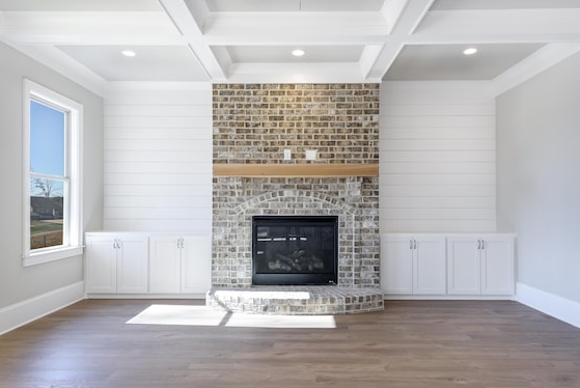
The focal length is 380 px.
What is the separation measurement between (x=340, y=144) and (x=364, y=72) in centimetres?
88

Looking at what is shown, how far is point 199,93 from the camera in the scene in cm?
524

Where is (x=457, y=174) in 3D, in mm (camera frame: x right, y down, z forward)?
(2257, -256, 5178)

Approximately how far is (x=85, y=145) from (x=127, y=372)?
3194mm

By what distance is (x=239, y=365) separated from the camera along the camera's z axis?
9.01 feet

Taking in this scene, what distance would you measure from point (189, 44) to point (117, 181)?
244cm

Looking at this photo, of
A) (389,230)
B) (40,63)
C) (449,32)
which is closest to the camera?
(449,32)

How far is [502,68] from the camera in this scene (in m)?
4.71

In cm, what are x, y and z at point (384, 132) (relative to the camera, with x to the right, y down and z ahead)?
(128, -83, 522)

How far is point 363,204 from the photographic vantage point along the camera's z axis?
4722 millimetres

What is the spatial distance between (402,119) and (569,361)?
334 centimetres

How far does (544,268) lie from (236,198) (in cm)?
360

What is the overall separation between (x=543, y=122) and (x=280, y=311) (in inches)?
139

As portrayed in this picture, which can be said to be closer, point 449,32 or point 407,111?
point 449,32

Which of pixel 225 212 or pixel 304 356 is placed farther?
pixel 225 212

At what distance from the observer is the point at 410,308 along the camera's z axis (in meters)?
4.35

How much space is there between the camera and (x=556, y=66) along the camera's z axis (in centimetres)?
401

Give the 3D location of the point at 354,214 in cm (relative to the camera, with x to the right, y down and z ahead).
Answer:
(79, 25, 470)

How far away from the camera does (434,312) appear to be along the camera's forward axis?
164 inches

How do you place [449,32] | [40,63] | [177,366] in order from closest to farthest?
[177,366] → [449,32] → [40,63]

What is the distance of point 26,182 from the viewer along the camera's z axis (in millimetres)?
3808

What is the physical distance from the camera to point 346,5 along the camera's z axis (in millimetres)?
3338

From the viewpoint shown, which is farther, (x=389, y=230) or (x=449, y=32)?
(x=389, y=230)
